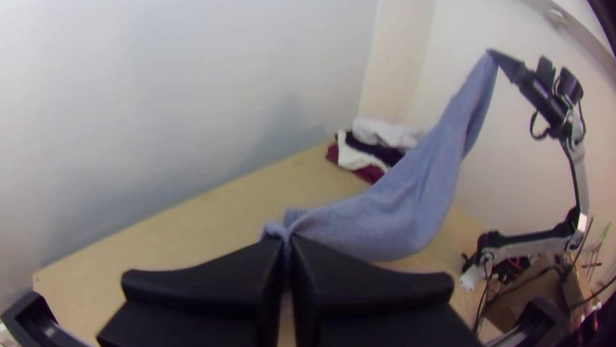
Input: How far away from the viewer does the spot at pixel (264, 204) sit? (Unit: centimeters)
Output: About 59.8 centimeters from the camera.
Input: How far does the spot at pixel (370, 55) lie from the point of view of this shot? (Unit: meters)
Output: I'd say 1.054 meters.
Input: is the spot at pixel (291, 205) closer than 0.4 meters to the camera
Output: no
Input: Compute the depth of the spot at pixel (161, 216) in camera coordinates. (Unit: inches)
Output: It's roughly 19.5 inches from the lens.
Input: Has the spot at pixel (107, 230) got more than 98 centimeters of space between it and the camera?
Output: no
